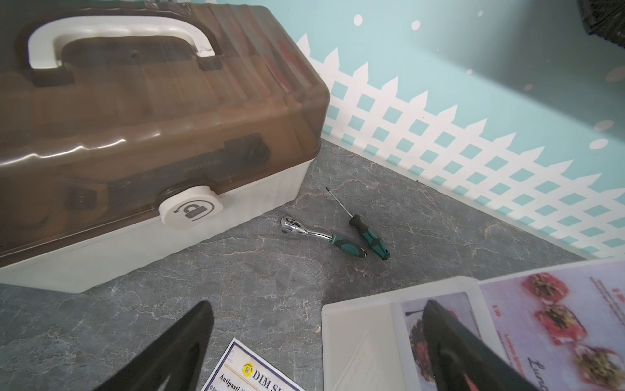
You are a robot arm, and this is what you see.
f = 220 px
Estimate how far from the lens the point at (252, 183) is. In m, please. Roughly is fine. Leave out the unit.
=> 0.25
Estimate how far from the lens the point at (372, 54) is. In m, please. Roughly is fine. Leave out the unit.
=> 0.38
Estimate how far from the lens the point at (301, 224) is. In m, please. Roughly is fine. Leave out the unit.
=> 0.37
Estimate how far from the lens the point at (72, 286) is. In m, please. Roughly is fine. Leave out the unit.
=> 0.24
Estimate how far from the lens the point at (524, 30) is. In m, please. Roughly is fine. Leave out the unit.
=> 0.31
